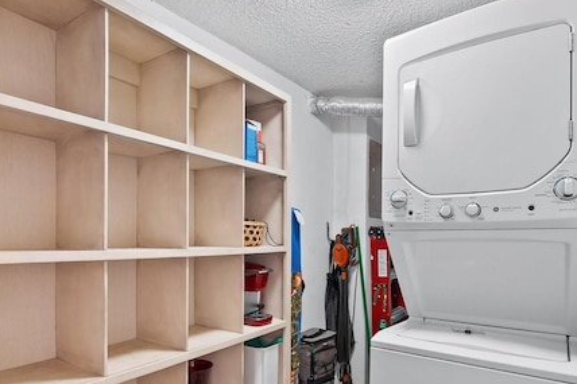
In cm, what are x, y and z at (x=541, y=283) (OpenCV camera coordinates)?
(85, 31, 127)

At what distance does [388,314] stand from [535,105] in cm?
233

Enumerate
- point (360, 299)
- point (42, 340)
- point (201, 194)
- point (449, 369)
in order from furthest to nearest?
point (360, 299)
point (201, 194)
point (42, 340)
point (449, 369)

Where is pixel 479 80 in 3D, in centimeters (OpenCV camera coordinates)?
(65, -38, 136)

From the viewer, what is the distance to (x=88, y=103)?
4.58ft

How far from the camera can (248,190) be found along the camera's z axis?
2.31 meters

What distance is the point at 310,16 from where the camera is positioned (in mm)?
2136

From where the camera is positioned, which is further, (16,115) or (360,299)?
(360,299)

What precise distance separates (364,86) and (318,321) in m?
1.89

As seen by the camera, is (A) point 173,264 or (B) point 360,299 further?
(B) point 360,299

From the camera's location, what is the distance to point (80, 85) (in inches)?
56.6

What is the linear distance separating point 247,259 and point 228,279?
333 mm

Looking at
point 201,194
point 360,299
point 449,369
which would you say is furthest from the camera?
point 360,299

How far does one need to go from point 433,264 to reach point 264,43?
5.45ft

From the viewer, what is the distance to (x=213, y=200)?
6.51ft

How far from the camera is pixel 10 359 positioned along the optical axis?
53.1 inches

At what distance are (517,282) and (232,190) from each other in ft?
4.16

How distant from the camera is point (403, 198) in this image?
148 cm

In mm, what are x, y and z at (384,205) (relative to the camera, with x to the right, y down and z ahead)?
(384, 58, 1547)

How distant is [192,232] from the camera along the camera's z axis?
2.04 m

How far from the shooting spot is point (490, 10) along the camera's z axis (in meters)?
1.37

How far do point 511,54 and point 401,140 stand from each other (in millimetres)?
443

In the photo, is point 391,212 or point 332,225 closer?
point 391,212
